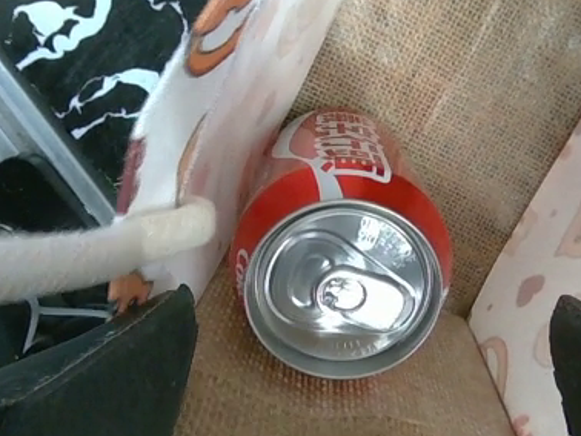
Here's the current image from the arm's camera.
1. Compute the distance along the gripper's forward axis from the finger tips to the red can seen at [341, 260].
Approximately 1.5 centimetres.
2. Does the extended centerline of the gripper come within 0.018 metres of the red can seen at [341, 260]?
Yes.
